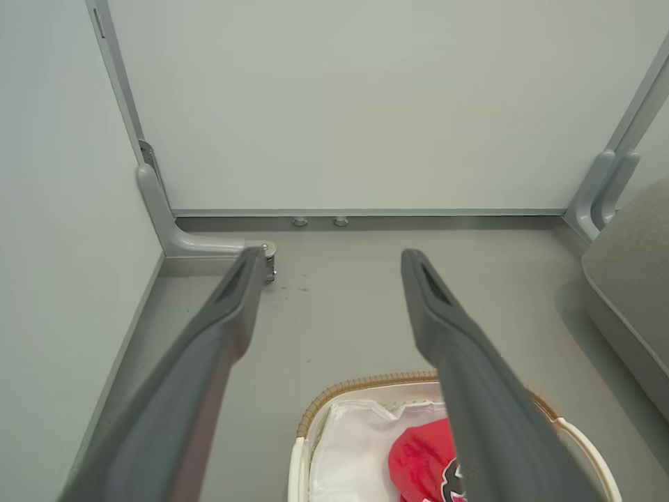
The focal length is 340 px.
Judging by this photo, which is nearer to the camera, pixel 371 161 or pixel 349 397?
pixel 349 397

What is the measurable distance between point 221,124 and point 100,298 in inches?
14.03

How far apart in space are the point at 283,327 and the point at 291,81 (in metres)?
0.431

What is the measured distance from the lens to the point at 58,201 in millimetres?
340

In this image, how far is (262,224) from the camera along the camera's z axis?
83.0 cm

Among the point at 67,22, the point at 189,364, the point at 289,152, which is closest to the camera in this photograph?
the point at 189,364

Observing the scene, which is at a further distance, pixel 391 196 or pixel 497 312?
pixel 391 196

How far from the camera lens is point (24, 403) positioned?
295mm

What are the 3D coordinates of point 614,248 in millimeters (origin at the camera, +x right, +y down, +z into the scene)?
(453, -4, 552)

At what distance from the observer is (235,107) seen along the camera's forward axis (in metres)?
0.584

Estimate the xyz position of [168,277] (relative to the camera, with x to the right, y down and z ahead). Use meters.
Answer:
(-0.338, 0.053, 0.685)

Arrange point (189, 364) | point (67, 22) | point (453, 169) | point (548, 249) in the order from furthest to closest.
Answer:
point (548, 249)
point (453, 169)
point (67, 22)
point (189, 364)

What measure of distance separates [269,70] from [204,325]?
22.74 inches

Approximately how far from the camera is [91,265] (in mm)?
402

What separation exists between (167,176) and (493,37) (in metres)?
0.640

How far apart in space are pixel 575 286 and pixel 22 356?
925 mm

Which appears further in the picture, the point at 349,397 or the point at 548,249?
the point at 548,249

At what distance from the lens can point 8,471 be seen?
275 mm

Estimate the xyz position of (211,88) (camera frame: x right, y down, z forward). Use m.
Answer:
(-0.209, -0.276, 0.559)

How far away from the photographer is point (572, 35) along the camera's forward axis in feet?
1.853

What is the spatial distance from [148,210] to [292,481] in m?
0.458

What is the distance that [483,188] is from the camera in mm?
765

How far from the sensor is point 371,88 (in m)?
0.591
